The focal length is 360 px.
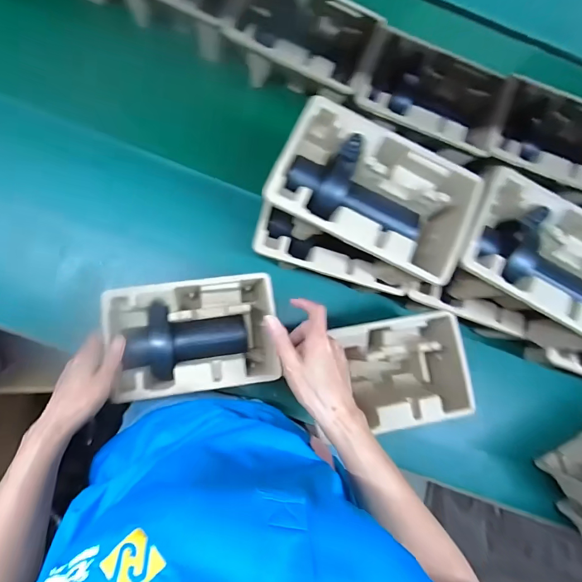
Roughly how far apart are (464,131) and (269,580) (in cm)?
62.7

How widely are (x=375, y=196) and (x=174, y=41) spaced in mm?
552

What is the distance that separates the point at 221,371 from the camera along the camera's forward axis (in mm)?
481

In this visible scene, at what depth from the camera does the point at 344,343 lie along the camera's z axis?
51.9cm

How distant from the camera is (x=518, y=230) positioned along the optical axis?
49.0 centimetres

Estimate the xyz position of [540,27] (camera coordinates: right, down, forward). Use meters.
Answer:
(0.623, -0.674, 0.976)

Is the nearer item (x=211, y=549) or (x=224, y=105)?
(x=211, y=549)

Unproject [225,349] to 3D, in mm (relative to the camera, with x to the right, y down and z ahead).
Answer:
(-98, 81, 519)

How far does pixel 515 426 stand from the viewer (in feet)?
2.20

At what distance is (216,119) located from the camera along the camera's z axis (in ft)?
2.67

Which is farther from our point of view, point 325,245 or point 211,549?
point 325,245

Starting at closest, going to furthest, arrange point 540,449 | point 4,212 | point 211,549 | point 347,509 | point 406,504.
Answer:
1. point 211,549
2. point 347,509
3. point 406,504
4. point 4,212
5. point 540,449

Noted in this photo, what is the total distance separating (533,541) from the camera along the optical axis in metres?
1.01

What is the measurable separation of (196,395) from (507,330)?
447 millimetres

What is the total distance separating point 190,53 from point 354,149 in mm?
497

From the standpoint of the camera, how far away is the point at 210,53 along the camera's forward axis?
2.028ft

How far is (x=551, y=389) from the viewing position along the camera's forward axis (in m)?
0.68

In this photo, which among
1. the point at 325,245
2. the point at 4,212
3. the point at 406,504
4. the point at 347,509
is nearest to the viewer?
the point at 347,509

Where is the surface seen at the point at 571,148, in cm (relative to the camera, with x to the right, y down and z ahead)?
(43.5, -22.9, 62.3)

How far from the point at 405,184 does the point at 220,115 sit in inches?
21.15

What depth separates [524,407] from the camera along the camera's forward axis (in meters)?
0.67

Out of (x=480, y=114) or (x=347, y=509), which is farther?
(x=480, y=114)

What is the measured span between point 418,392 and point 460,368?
8.3 cm
